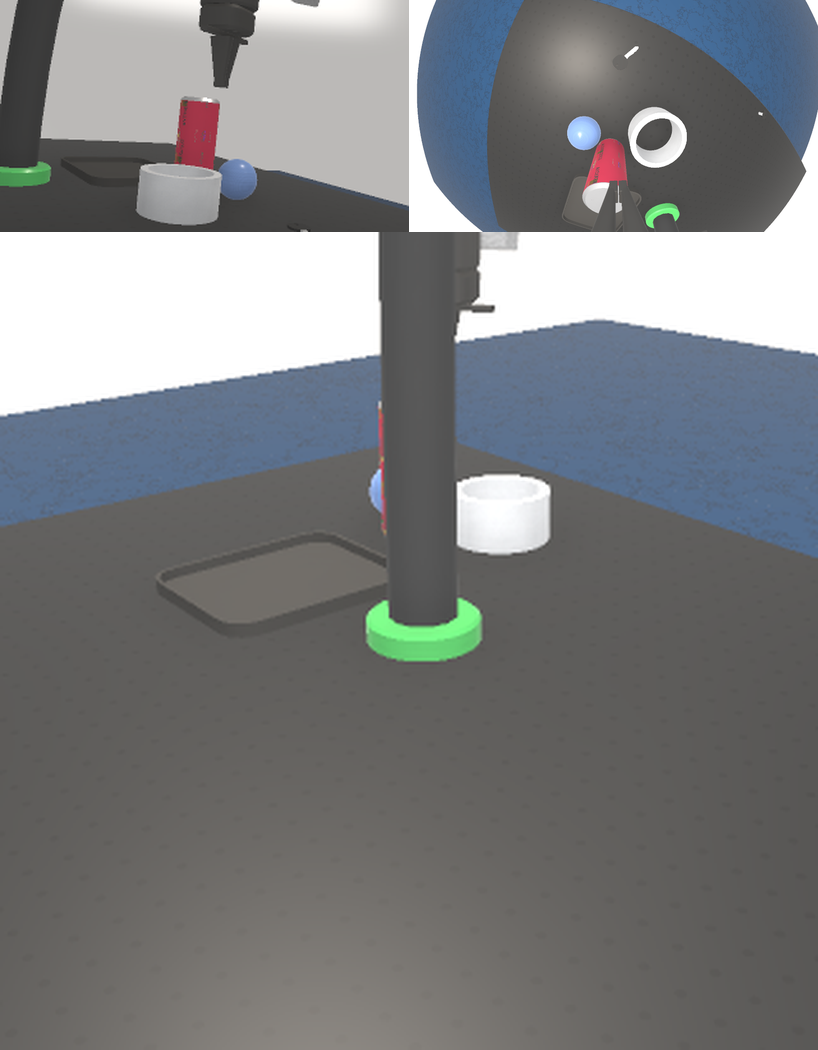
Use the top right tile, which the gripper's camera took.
Hey, which is nearer the camera, the ball seen at [583, 133] or the can seen at [604, 172]? Return JSON.
Answer:
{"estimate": "can"}
Nearer to camera: point [498, 136], or the key seen at [623, 59]? Return JSON.
Answer:
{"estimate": "key seen at [623, 59]"}
What is the depth value of point [493, 180]? Measure in cm. Return JSON.
Answer:
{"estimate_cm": 31.5}
What distance is point [560, 169] from the camera at? Measure in cm. Return JSON.
Answer:
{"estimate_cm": 28.9}
Estimate how far from the lens point [682, 169] is. Measure in cm. Return JSON.
Answer:
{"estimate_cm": 28.3}
How far do you reckon the ball seen at [583, 133] is from the key seen at [623, 59]? Measure in cm. Return JSON.
Answer:
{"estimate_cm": 13.5}
